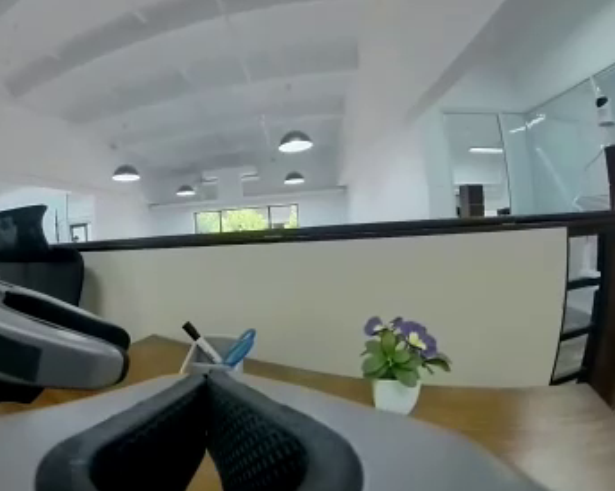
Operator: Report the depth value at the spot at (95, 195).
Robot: approximately 445.6 cm
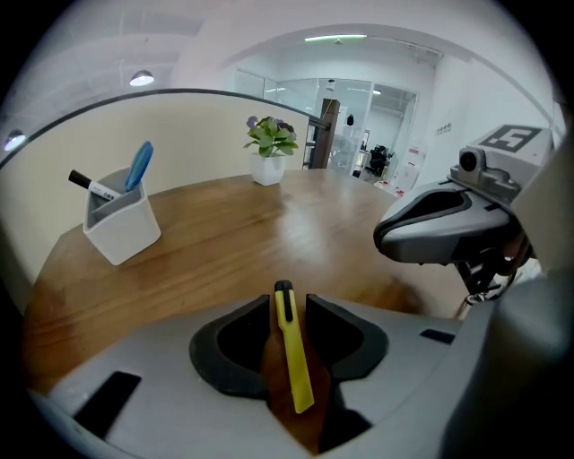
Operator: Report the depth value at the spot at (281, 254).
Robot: approximately 15.3 cm
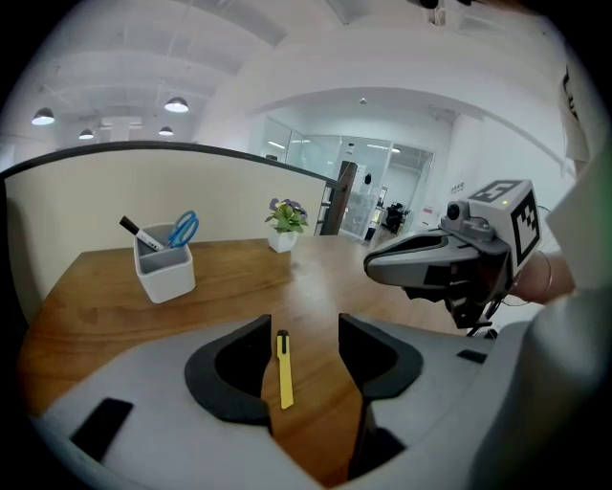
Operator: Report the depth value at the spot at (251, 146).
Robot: approximately 276.5 cm
